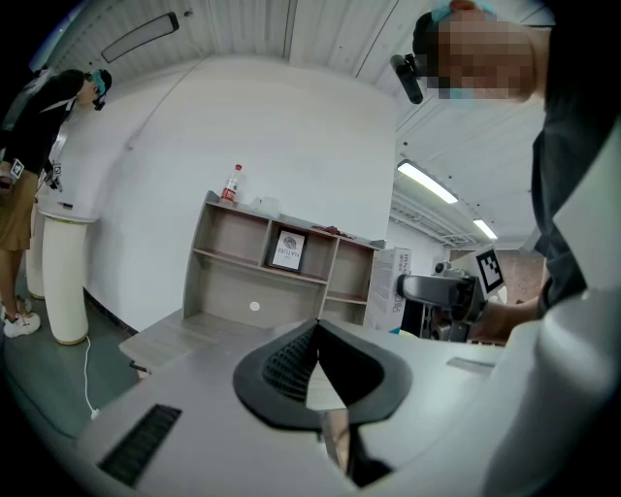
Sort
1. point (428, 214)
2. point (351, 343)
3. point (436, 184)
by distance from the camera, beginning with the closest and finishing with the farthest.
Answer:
point (351, 343)
point (436, 184)
point (428, 214)

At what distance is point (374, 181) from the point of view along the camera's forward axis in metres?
0.852

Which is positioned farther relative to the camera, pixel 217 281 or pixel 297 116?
pixel 297 116

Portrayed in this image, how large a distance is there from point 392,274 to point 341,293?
0.651 meters

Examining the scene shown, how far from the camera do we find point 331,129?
81.3cm

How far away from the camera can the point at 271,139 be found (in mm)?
740

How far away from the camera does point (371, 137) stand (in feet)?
2.860

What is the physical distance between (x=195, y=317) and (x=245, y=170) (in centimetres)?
80.7

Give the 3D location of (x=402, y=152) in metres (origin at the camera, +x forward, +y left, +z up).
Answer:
(1.727, -1.312, 1.382)

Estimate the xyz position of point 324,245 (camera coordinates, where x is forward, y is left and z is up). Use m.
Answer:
(0.772, -0.065, 0.012)

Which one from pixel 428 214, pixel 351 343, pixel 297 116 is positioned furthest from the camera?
pixel 428 214

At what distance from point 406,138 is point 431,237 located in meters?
3.801

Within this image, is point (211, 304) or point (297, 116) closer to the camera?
point (211, 304)

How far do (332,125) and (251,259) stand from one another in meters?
0.991

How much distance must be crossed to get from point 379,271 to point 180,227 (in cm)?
92.5

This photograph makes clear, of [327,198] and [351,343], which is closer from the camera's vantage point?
[351,343]

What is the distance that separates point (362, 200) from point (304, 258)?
1.596ft

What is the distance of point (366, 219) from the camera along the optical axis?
32.58 inches

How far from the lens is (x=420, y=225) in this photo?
3.629 meters

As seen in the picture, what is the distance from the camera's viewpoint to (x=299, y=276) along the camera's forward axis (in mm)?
630

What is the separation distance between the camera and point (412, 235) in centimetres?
388.1

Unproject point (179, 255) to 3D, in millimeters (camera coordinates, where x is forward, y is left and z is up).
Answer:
(625, 705, -45)

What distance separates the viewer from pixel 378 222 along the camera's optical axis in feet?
2.771
